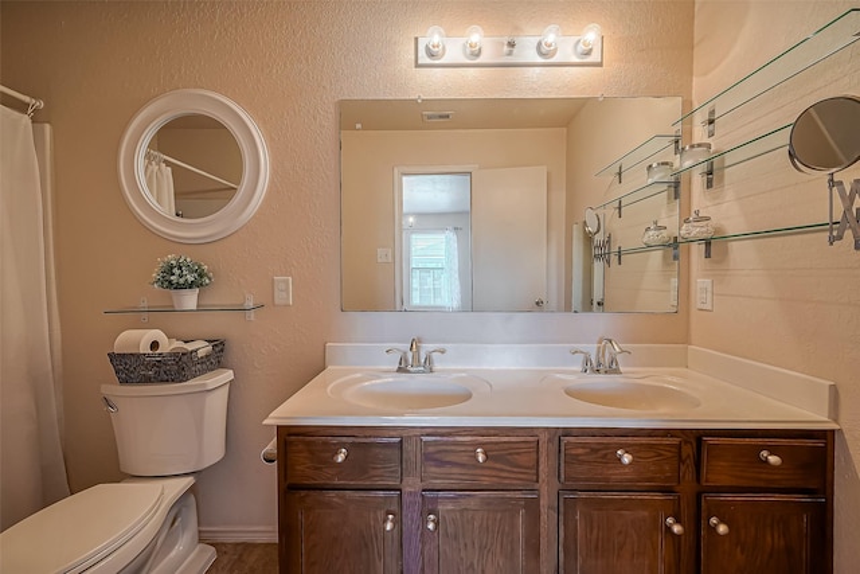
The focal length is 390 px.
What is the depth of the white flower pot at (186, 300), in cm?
160.8
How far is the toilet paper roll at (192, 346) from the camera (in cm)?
156.4
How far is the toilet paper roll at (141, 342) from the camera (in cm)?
148.5
